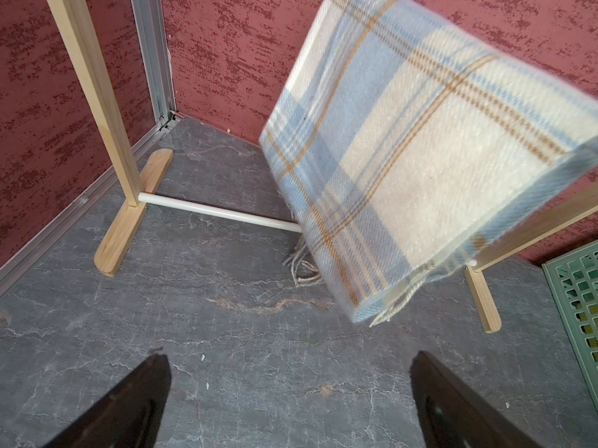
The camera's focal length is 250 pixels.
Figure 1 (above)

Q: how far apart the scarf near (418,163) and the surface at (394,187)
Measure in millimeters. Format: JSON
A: {"estimate_mm": 22}
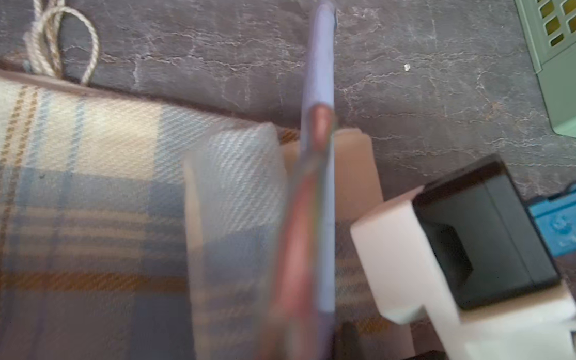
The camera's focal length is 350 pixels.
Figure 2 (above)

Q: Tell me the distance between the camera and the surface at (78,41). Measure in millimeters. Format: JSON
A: {"estimate_mm": 217}
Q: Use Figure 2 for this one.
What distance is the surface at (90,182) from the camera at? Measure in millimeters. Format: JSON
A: {"estimate_mm": 177}
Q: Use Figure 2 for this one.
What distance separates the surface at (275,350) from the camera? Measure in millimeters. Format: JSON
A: {"estimate_mm": 84}
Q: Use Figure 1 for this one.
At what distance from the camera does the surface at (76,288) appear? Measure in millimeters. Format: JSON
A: {"estimate_mm": 300}
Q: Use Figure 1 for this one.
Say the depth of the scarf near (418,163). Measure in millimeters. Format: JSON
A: {"estimate_mm": 175}
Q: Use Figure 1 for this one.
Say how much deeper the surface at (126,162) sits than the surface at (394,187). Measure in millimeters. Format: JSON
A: {"estimate_mm": 123}
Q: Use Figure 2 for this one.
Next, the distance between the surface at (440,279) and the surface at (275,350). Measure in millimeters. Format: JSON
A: {"estimate_mm": 43}
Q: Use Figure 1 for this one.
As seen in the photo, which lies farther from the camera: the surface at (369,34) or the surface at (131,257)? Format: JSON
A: {"estimate": "surface at (131,257)"}
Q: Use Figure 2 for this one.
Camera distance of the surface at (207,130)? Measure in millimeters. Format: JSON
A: {"estimate_mm": 196}
